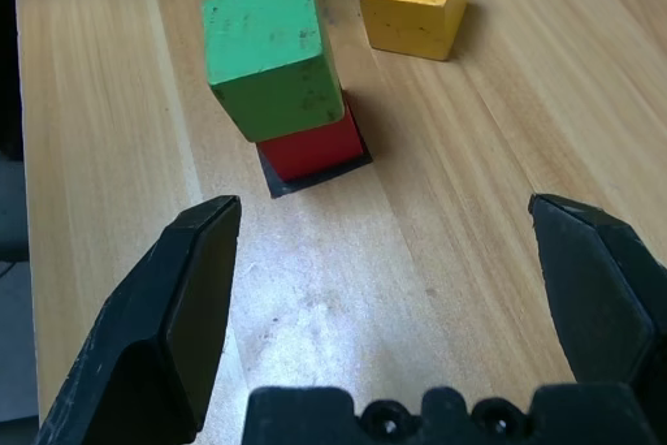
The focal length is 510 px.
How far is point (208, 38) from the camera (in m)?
0.171
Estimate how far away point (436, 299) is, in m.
0.202
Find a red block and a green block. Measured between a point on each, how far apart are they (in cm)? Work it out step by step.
Red block: pixel (303, 154), depth ≈ 21.9 cm
Green block: pixel (271, 76), depth ≈ 16.5 cm
Difference across the image ≈ 2.2 cm
Depth difference = 21.9 - 16.5 = 5.4 cm
Straight-line distance = √(difference across the image² + depth difference²) = √(2.2² + 5.4²) = 5.8 cm
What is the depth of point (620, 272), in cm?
8.7
